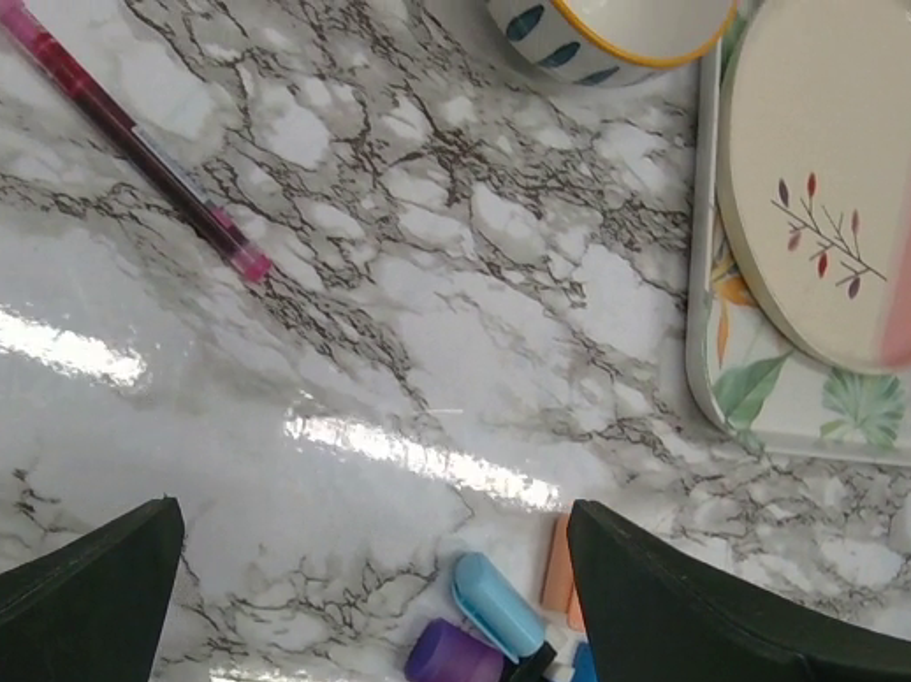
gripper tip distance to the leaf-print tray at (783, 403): 0.28 metres.
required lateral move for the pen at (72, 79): Left.
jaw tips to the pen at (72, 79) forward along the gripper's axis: 0.13 metres.
